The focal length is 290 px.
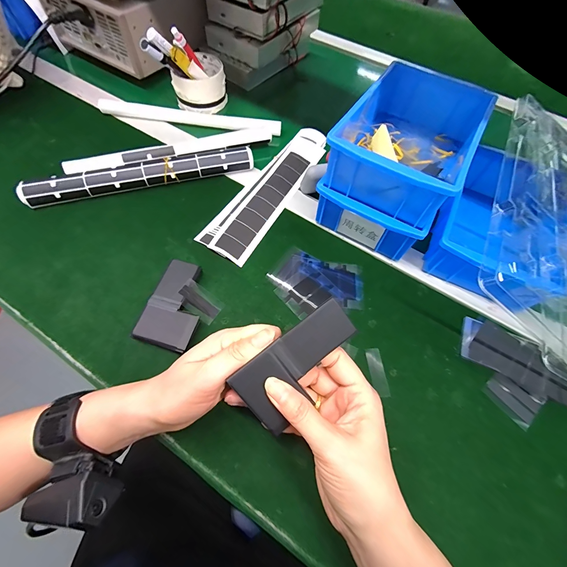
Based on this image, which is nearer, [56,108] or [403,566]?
[403,566]

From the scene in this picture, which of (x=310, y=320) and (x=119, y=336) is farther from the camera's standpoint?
(x=119, y=336)

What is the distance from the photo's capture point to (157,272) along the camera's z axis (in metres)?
0.347

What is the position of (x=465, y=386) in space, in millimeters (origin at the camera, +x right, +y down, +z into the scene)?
(192, 108, 308)

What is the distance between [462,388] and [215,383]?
0.260 meters

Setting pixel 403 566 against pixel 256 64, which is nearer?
pixel 403 566

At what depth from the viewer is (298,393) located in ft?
0.663

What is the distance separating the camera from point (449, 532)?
9.80 inches

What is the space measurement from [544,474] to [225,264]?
0.384m

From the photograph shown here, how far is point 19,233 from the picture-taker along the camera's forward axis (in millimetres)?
369

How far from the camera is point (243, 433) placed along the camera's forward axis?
10.68 inches

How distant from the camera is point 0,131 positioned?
45.0 cm

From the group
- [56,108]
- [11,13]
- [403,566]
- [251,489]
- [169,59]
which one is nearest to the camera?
[403,566]

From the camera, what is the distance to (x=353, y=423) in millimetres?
200

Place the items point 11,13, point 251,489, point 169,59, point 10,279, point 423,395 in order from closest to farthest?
point 251,489 → point 423,395 → point 10,279 → point 169,59 → point 11,13

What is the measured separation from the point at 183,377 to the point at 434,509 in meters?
0.247

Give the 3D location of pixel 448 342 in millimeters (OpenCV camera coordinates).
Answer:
(186, 67, 330)

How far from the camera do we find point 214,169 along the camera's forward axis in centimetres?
42.2

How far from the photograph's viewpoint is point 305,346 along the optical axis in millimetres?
209

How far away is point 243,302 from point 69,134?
16.32 inches

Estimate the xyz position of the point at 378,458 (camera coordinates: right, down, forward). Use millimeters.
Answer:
(60, 111, 184)

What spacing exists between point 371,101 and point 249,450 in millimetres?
404

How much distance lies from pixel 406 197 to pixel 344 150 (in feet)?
0.257
